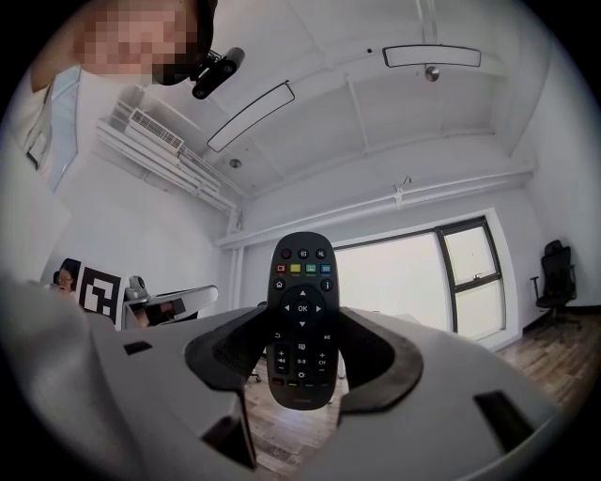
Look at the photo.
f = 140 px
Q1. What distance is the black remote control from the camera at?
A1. about 89 millimeters

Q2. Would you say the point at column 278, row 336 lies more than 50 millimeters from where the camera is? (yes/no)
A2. yes

